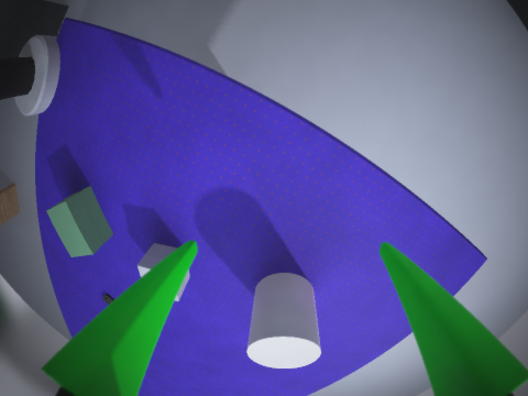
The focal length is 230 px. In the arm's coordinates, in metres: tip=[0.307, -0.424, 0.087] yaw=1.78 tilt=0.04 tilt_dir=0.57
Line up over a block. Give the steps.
Block: pixel (80, 223)
Going straight down, the gripper lands at: (287, 196)
Offset right in the image ~ -0.194 m
Offset up in the image ~ -0.014 m
Image right, in the arm's axes = (cos(yaw), sin(yaw)) = (cos(1.78), sin(1.78)) = (-0.208, 0.978)
Image up, in the arm's axes = (-sin(yaw), cos(yaw)) = (-0.978, -0.208)
Move = offset right * image right + offset up * image up = -0.194 * (-0.208, 0.978) + (-0.014) * (-0.978, -0.208) = (0.054, -0.187) m
Goal = tip + move = (0.307, -0.424) + (0.054, -0.187) = (0.361, -0.611) m
Length of the move = sqrt(0.054**2 + (-0.187)**2) = 0.195 m
Lined up before the move (within 0.02 m)? 0.195 >= 0.02, so no
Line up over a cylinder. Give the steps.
Cylinder: pixel (284, 322)
Going straight down, the gripper lands at: (287, 196)
Offset right in the image ~ -0.003 m
Offset up in the image ~ -0.079 m
Image right, in the arm's axes = (cos(yaw), sin(yaw)) = (cos(1.78), sin(1.78)) = (-0.208, 0.978)
Image up, in the arm's axes = (-sin(yaw), cos(yaw)) = (-0.978, -0.208)
Move = offset right * image right + offset up * image up = -0.003 * (-0.208, 0.978) + (-0.079) * (-0.978, -0.208) = (0.078, 0.013) m
Goal = tip + move = (0.307, -0.424) + (0.078, 0.013) = (0.385, -0.411) m
Length of the move = sqrt(0.078**2 + 0.013**2) = 0.079 m
Lined up before the move (within 0.02 m)? 0.079 >= 0.02, so no
